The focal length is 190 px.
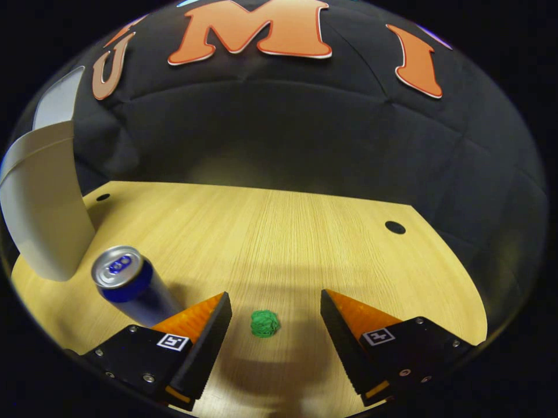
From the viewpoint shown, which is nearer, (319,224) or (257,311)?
(257,311)

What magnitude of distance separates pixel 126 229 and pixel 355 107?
20.86 inches

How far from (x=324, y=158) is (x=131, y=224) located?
43.5 cm

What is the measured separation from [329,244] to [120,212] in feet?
1.485

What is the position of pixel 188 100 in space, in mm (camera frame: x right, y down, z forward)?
(-193, -274, 309)

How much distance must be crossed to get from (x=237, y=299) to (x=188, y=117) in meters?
0.416

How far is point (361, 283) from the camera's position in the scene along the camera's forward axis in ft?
0.716

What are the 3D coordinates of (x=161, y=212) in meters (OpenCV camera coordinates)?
(-0.243, 0.007, 0.332)

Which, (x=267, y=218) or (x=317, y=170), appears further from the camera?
(x=317, y=170)

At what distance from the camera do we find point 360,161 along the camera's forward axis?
15.10 inches

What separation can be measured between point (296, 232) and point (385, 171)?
283mm

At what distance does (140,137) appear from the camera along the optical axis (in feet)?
1.200

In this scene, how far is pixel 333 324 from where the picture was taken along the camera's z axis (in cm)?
10.1

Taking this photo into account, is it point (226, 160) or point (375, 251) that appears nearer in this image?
point (375, 251)

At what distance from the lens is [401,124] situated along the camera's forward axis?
1.012 feet

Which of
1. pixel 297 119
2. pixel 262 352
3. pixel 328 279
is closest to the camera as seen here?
pixel 262 352

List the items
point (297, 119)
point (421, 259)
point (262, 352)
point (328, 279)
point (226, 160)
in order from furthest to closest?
point (226, 160) → point (297, 119) → point (421, 259) → point (328, 279) → point (262, 352)

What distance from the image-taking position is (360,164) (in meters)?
0.388

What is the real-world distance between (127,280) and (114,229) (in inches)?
11.53

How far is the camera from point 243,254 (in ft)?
0.838

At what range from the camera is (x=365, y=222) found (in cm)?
35.7

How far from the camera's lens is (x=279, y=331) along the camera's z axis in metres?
0.154

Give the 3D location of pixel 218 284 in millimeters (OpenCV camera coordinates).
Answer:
(-74, 105, 203)
